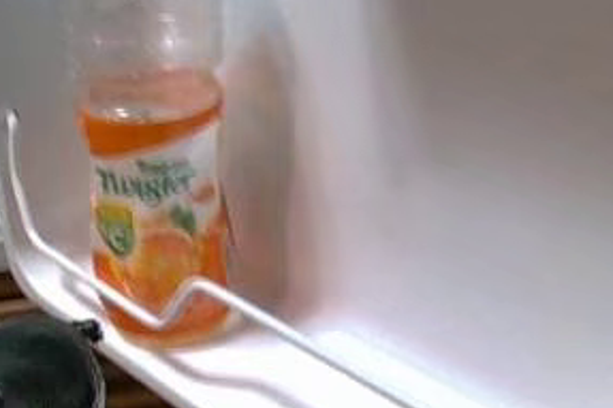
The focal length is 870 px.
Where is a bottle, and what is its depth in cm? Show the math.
Position in the image: (146, 22)
Opposite edges: (70, 69), (217, 63)
Size in pixels = sqrt((217 - 70)**2 + (69 - 63)**2) = 147 px
Physical size ~ 5.7 cm
Distance = focal length * physical size / size in pixels = 870 * 5.7 / 147 = 33.7 cm
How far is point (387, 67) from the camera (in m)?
0.29
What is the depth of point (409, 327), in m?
0.33
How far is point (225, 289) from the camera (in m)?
0.38
